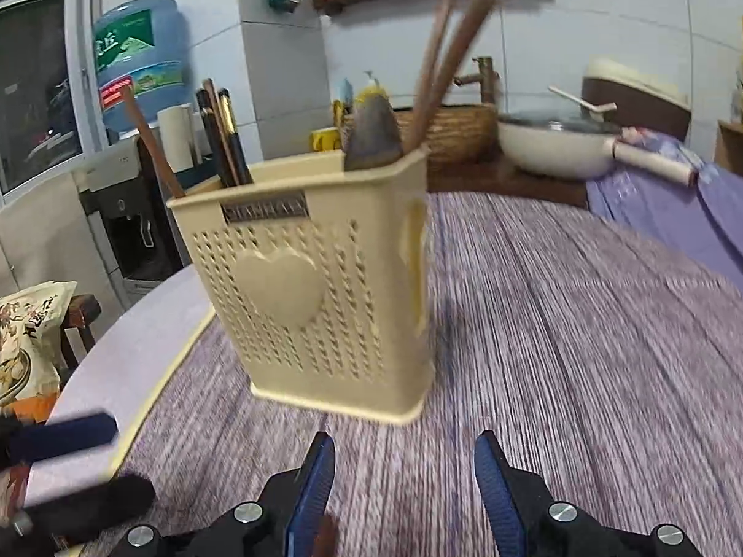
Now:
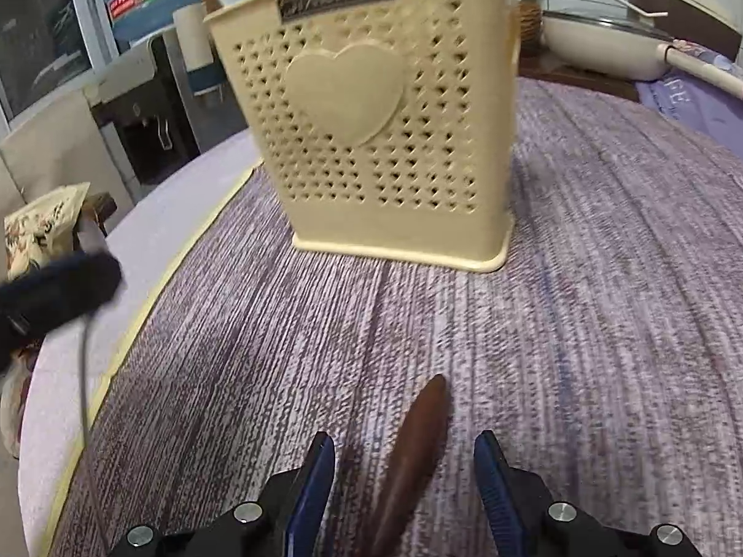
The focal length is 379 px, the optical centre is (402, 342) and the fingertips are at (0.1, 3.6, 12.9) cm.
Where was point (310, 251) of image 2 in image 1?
[264, 399]
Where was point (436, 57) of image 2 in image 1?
[343, 267]
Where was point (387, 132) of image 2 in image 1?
[313, 321]
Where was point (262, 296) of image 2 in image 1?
[226, 437]
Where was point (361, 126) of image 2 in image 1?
[293, 314]
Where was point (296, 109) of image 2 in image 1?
[243, 294]
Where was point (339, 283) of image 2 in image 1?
[286, 432]
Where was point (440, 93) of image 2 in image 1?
[349, 295]
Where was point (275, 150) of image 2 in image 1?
[231, 321]
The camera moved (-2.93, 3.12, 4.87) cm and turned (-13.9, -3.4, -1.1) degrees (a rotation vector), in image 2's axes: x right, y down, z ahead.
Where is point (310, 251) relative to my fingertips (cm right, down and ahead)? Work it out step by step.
Same point in image 1: (264, 399)
Lens distortion: too large to triangulate
Estimated depth ≈ 22.6 cm
Right of the camera ≈ -5.7 cm
Down from the camera ≈ -5.6 cm
From the fingertips = (right, down, depth) - fingertips = (-5.7, -5.6, 22.6) - (0.1, 3.6, 12.9) = (-5.8, -9.2, 9.7) cm
If I closed now, would that point be between the fingertips? no
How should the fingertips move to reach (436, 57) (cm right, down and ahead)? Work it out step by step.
Same point in image 1: (343, 267)
Lens distortion: too large to triangulate
Estimated depth ≈ 11.4 cm
Right of the camera ≈ 1.3 cm
Down from the camera ≈ -10.9 cm
From the fingertips = (right, down, depth) - fingertips = (1.3, -10.9, 11.4) - (0.1, 3.6, 12.9) = (1.2, -14.5, -1.5) cm
If I closed now, would that point be between the fingertips? no
